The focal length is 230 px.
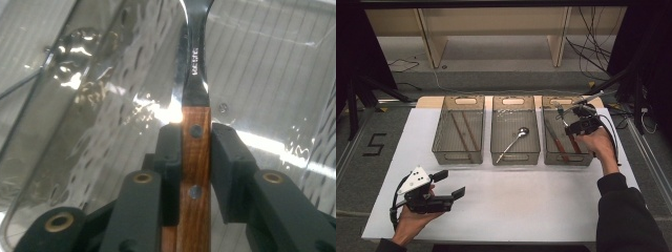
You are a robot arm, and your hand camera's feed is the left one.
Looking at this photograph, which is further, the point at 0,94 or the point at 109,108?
the point at 0,94

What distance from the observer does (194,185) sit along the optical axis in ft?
0.28

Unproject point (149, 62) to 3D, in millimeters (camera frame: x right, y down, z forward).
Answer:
(-16, -56, 202)

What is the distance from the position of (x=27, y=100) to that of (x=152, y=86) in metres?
0.10

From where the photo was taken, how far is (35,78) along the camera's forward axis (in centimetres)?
22.4

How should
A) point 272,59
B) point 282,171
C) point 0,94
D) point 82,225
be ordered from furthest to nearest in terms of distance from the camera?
1. point 0,94
2. point 272,59
3. point 282,171
4. point 82,225

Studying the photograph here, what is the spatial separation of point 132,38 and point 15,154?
0.346 feet

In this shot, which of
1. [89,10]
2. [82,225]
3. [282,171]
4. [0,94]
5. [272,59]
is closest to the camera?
[82,225]

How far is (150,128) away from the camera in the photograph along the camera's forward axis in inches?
7.68

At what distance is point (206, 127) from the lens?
0.08m

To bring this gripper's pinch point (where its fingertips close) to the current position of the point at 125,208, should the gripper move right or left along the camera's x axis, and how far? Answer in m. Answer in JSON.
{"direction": "left", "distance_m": 0.023}

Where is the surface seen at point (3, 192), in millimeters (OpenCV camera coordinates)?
(-95, 39, 134)

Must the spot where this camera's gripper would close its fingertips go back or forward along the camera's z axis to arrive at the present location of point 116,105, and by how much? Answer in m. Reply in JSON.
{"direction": "forward", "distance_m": 0.064}

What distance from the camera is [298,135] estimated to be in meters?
0.18

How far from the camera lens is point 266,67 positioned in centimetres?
19.3

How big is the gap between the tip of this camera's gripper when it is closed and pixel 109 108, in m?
0.08

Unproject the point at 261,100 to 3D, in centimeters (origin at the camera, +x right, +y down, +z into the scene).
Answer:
(7.8, -2.1, 18.8)

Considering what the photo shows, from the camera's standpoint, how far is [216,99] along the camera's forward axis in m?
0.19

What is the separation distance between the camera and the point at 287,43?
0.20m

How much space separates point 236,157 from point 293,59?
6.45 inches

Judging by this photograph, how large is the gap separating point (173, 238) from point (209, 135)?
4.2 centimetres

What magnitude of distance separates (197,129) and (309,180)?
0.396ft

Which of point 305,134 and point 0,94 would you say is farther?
point 0,94

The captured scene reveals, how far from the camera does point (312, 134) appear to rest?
0.577 feet

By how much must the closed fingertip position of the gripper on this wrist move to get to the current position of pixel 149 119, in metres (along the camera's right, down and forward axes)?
(-0.028, -0.012, 0.085)

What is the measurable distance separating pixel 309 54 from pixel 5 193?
244mm

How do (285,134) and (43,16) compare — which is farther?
(43,16)
